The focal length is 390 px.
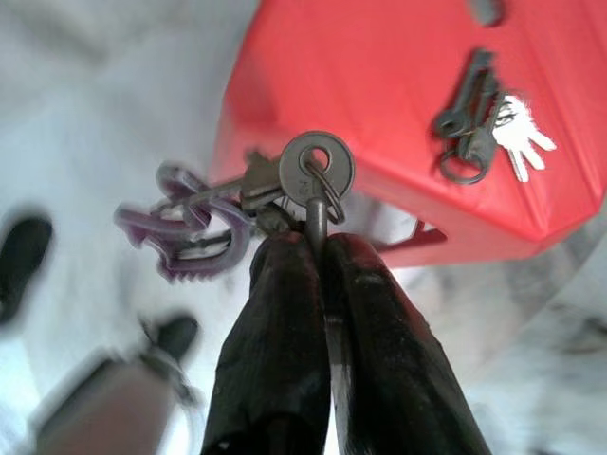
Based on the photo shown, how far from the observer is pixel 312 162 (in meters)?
0.100

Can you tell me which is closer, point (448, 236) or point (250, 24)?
point (250, 24)

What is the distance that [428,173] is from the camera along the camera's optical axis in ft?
0.760

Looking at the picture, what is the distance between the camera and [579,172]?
9.90 inches

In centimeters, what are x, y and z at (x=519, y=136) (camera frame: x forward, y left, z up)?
(23.7, -13.6, 5.4)

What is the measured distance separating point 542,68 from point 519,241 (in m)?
0.113

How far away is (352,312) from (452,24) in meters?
0.236

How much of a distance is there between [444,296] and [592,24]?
59.0 cm

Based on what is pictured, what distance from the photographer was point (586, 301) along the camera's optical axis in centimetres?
84.6

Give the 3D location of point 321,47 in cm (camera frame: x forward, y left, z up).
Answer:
(22.4, -1.2, 10.3)

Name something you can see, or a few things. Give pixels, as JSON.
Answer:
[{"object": "purple plastic tag", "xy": [185, 227]}]

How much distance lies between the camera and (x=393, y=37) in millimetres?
230

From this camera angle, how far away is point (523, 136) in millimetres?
238

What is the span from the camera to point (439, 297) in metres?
0.762

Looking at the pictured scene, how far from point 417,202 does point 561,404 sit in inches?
34.77

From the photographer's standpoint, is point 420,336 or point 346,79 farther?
point 346,79

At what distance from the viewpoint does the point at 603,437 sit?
2.811ft

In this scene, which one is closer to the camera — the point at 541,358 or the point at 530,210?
the point at 530,210
